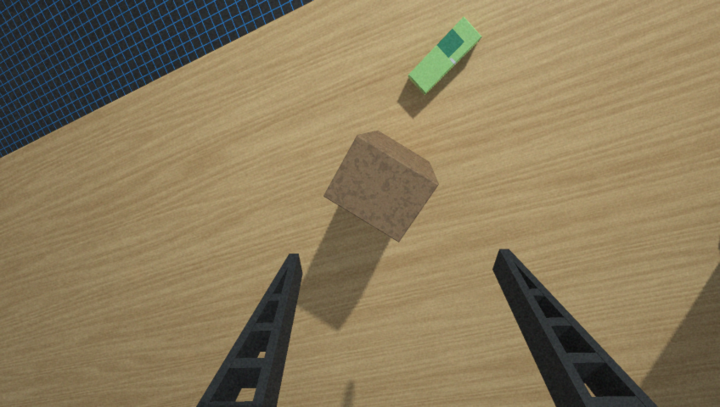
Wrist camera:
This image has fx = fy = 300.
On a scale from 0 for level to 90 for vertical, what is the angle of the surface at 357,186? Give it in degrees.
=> 0°
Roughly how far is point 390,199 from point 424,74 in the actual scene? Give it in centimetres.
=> 12 centimetres
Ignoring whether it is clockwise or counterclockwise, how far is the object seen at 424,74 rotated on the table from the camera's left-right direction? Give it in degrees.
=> 45°
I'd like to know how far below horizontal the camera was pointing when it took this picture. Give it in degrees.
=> 72°
